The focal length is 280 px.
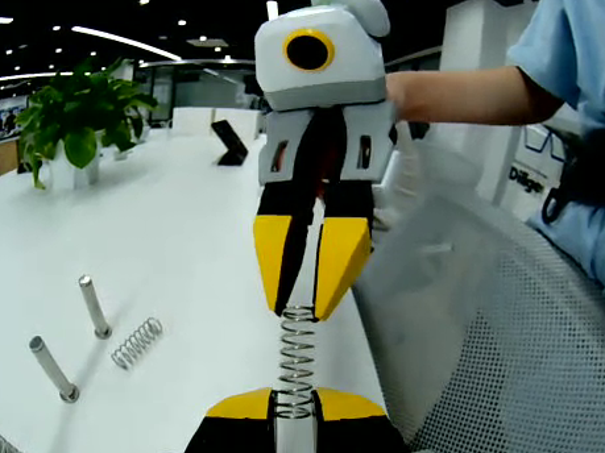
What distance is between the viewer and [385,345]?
24.1 centimetres

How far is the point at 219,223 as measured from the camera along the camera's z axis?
0.422 m

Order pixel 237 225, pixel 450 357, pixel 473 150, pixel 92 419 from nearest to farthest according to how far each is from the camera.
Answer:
pixel 92 419, pixel 450 357, pixel 237 225, pixel 473 150

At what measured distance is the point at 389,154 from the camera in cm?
14.4

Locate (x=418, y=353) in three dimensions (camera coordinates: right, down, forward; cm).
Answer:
(10.6, 11.1, 21.7)

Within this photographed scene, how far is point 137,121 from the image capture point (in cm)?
58.3

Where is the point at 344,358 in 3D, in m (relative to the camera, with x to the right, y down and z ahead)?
(0.037, 0.112, 0.218)

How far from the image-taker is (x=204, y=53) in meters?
4.980

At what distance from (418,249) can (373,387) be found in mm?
149

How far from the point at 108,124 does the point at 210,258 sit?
0.427 metres

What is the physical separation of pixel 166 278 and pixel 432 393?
288 millimetres

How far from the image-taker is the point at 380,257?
0.314 m

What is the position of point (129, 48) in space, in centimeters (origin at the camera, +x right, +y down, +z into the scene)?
(-349.6, -393.4, 417.3)

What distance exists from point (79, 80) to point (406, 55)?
5.156 meters

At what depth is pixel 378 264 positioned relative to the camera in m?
0.310

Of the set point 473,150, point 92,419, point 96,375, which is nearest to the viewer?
point 92,419

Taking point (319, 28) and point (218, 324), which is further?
point (218, 324)

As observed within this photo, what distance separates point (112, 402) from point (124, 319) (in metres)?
0.090

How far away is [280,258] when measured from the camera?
0.134 metres

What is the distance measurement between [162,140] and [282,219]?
128.3cm

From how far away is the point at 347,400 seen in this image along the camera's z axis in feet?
0.281

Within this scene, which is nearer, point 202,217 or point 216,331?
point 216,331

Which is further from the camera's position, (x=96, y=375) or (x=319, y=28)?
(x=96, y=375)
